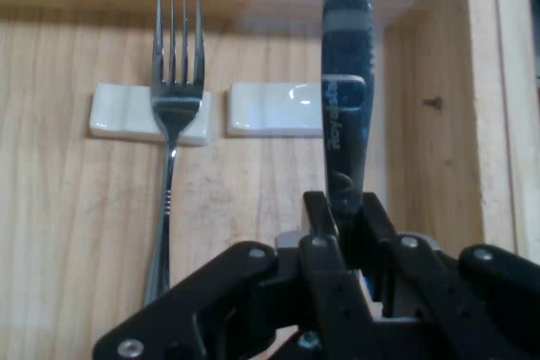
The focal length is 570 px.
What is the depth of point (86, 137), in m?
0.379
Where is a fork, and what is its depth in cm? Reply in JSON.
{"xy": [175, 100], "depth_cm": 36.5}
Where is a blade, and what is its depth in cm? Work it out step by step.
Position in the image: (346, 10)
Opposite edges: (321, 61), (372, 61)
Size in the image = 372 - 321 = 51 px
Actual size ~ 1.4 cm
Depth = focal length * actual size / size in the image = 570 * 1.4 / 51 = 15.6 cm
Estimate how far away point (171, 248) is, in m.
0.360
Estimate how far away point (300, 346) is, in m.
0.103
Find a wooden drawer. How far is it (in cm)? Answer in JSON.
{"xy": [44, 210], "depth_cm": 36.5}
